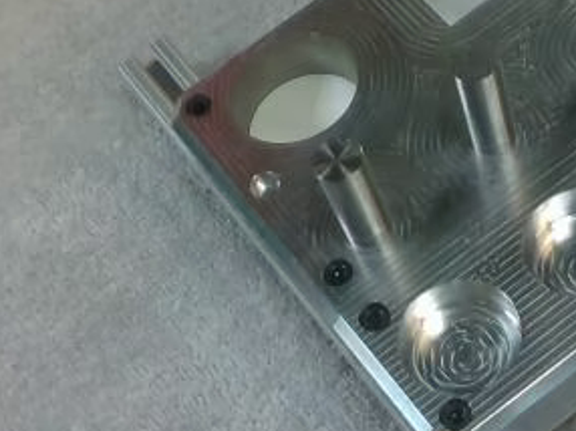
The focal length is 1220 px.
camera depth of the fixture at [427, 65]: 45.0 cm
distance camera to the spot at [482, 188]: 41.7 cm
the spot at [534, 156] observed depth: 41.8 cm
